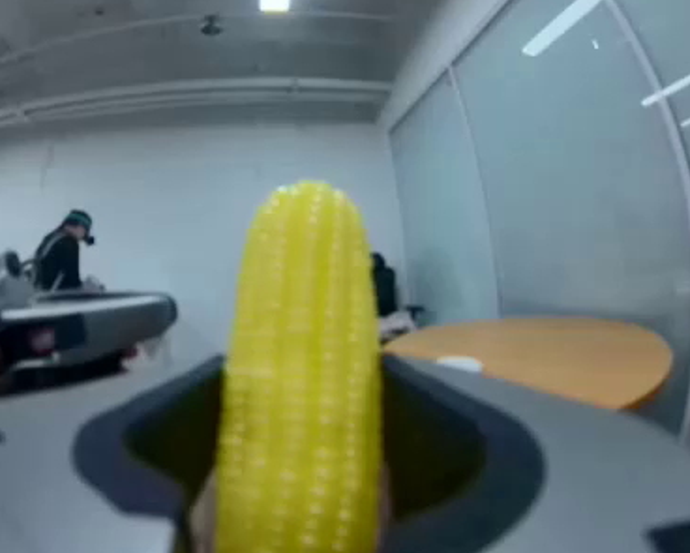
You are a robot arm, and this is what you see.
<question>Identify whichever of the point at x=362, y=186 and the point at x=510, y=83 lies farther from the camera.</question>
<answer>The point at x=362, y=186</answer>
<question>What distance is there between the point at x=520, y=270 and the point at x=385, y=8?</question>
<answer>~2.63 meters</answer>
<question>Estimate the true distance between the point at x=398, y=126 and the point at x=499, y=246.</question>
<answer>~1.50 meters</answer>
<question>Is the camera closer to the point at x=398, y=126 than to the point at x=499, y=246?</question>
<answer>No</answer>
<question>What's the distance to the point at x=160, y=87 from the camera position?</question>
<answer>~1.69 meters</answer>
